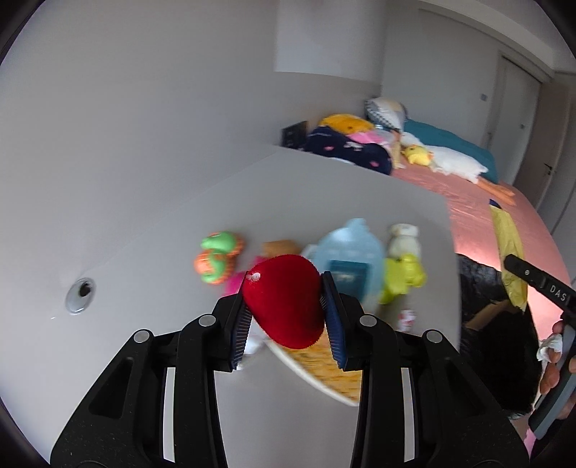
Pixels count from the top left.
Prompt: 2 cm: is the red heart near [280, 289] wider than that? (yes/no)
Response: Yes

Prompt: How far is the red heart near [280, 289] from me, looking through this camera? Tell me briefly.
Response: Around 9.6 cm.

